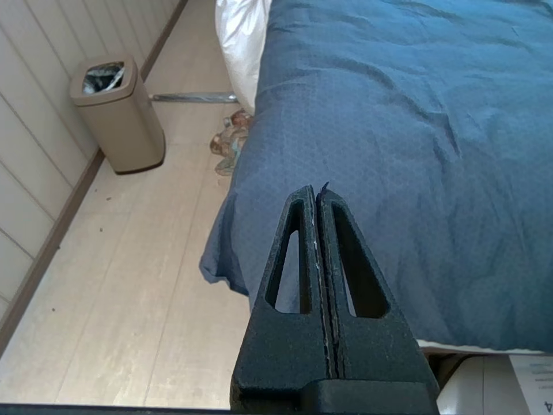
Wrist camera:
In this image, the depth of the spot at (128, 240) is roughly 112.5 centimetres.
From the lens, the spot at (127, 363) is about 91.3 centimetres away.
The distance from the camera to the spot at (437, 110) is 38.9 centimetres.
